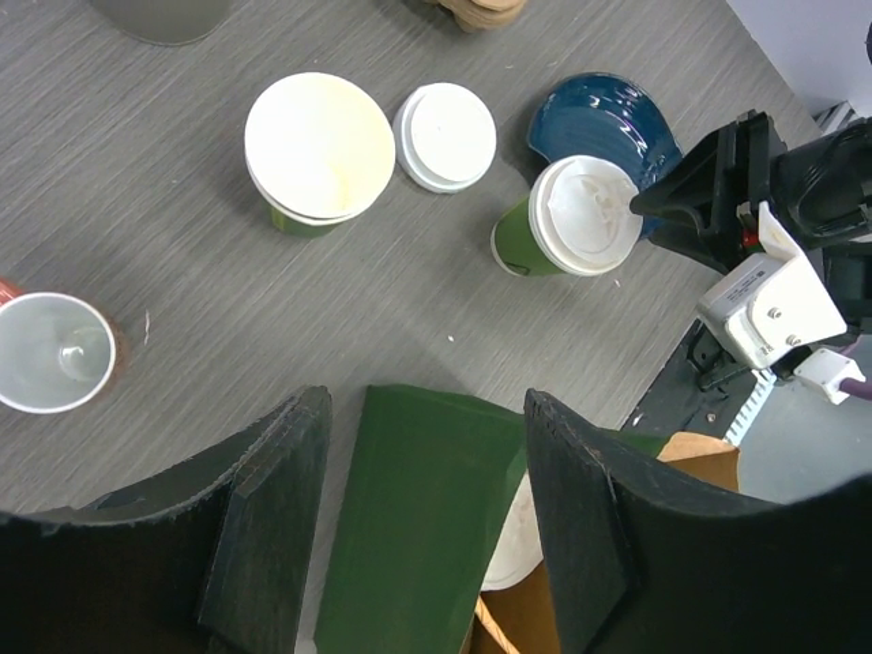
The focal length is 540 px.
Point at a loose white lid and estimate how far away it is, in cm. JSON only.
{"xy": [446, 136], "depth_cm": 45.1}
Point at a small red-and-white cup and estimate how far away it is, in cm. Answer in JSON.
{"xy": [55, 352], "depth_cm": 36.6}
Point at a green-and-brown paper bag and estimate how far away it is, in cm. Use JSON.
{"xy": [423, 532], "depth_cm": 25.3}
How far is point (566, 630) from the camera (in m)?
0.104
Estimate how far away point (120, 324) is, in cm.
38.8
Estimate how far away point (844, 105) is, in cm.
65.9
